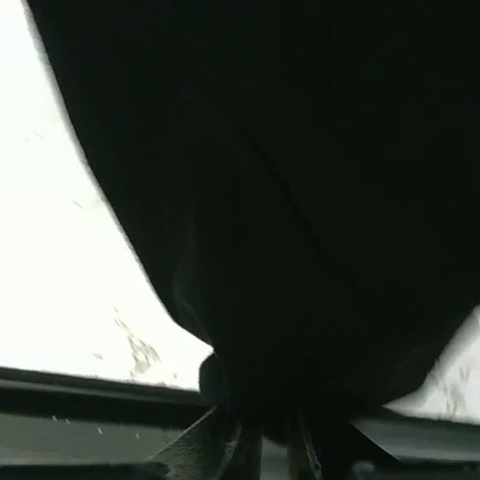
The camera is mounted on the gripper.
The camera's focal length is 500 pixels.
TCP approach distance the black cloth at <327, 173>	3 centimetres
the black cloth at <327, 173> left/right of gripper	Right
